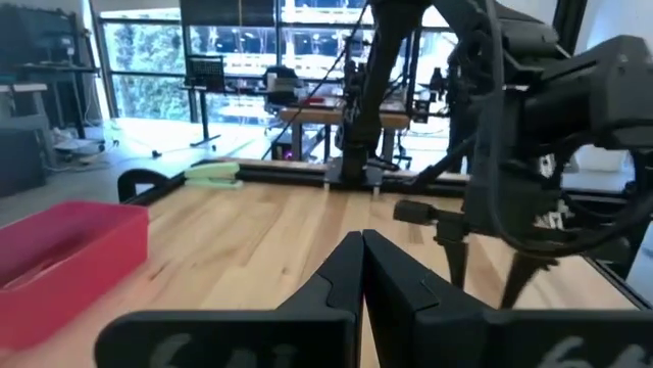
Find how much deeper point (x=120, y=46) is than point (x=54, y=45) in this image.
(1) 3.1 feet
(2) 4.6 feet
(1) 3.1 feet

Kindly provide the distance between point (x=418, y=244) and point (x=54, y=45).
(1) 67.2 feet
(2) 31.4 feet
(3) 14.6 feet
(3) 14.6 feet

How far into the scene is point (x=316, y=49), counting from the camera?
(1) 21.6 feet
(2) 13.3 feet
(2) 13.3 feet

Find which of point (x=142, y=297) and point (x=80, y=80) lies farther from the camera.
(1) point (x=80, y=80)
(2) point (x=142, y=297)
(1) point (x=80, y=80)

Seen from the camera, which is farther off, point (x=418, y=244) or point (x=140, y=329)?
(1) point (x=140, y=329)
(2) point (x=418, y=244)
(2) point (x=418, y=244)

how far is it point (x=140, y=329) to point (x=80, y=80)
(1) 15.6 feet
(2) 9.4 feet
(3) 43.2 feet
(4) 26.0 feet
(1) 15.6 feet

